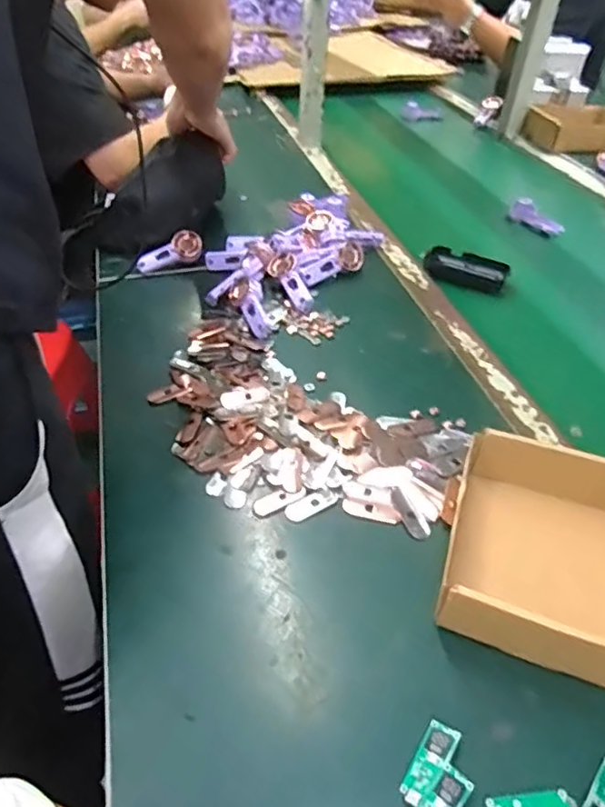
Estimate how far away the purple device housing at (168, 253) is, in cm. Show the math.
Opposite edges: (139, 273), (199, 234)
Actual size ≈ 10.0 cm
Size in the image = sqrt((199 - 139)^2 + (273 - 234)^2) = 72 px
Focal length ≈ 580 px
Depth = focal length * actual size / size in the image = 580 * 10.0 / 72 = 80.6 cm
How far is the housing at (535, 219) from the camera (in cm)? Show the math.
Opposite edges: (510, 205), (564, 231)
Actual size ≈ 9.5 cm
Size in the image = sqrt((564 - 510)^2 + (231 - 205)^2) = 60 px
Depth = focal length * actual size / size in the image = 580 * 9.5 / 60 = 91.8 cm
